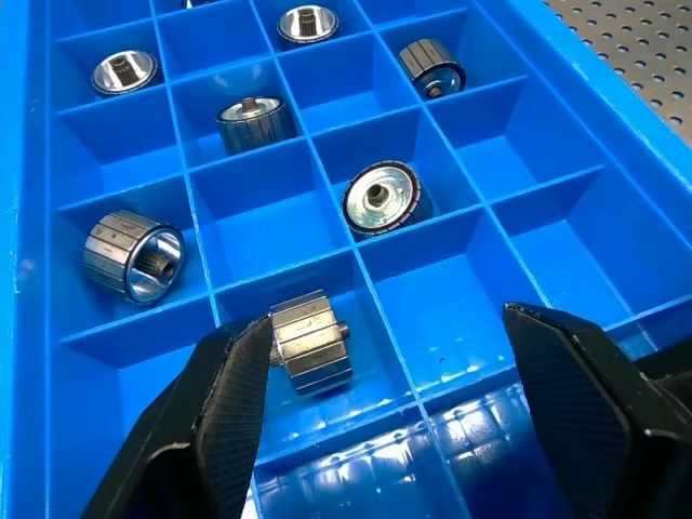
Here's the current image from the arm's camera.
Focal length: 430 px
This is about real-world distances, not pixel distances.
Input: How long would a straight line from the point at x=13, y=368 to the point at x=531, y=121 be?
Output: 21.1 centimetres.
Input: How long would a straight line from the roller near x=311, y=344 to the point at x=332, y=51 be?
Output: 15.1 centimetres.
Input: How long would a straight line from the point at x=548, y=260 to the point at x=420, y=316 be?
Output: 6.1 centimetres.
